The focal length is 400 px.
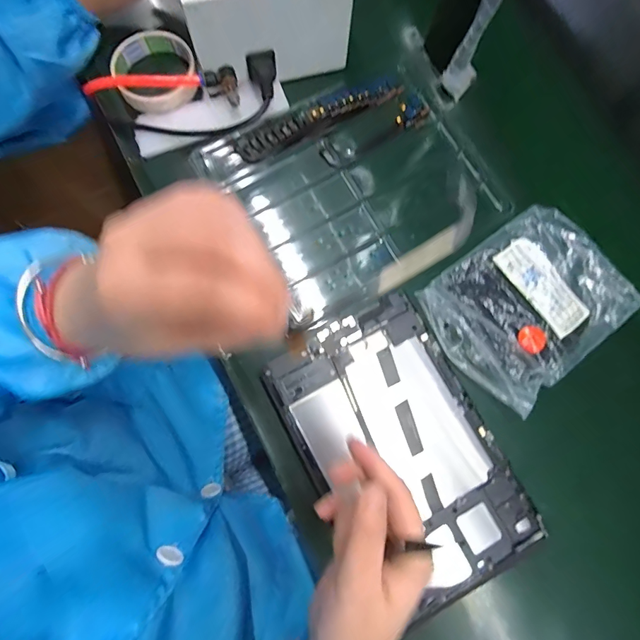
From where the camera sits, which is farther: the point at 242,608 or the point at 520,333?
the point at 520,333

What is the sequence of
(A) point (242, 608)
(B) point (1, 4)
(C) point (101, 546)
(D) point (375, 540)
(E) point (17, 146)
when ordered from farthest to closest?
(E) point (17, 146), (B) point (1, 4), (A) point (242, 608), (C) point (101, 546), (D) point (375, 540)

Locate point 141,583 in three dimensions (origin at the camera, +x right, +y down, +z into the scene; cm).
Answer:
(-10.6, 15.7, 23.6)

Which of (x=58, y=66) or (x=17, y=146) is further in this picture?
(x=17, y=146)

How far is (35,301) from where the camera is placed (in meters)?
0.204

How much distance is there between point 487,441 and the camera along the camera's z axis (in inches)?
13.51

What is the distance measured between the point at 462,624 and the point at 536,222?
0.374m

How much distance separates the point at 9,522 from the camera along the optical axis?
0.623 ft

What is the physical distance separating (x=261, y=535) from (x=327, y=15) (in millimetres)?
500

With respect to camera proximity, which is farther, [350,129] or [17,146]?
[17,146]

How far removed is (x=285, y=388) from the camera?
34.4 centimetres

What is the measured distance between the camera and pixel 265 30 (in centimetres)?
36.8

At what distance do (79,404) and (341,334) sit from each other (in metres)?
0.301

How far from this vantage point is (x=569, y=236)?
375mm

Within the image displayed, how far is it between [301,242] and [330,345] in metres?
0.113

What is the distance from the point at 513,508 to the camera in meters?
0.331

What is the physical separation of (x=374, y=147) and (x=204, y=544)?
0.407 metres

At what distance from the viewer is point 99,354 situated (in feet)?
0.781

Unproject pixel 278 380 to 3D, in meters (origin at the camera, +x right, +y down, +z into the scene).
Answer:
(-0.036, 0.052, 0.344)

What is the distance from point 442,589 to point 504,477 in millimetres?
103

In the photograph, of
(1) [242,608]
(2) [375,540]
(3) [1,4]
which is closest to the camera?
(2) [375,540]

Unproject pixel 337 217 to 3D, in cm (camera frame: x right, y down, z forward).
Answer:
(1.8, -10.4, 40.4)

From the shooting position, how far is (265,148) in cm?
41.6
